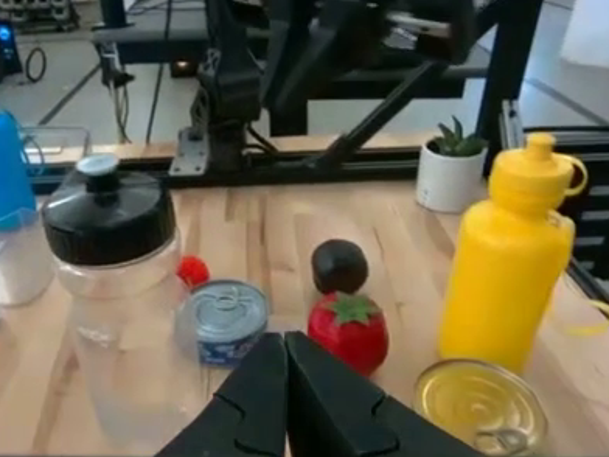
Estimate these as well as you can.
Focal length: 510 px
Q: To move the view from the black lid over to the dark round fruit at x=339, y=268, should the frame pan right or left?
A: right
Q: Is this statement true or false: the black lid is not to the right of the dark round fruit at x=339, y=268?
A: true
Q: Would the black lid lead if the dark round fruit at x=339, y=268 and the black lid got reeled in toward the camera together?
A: yes
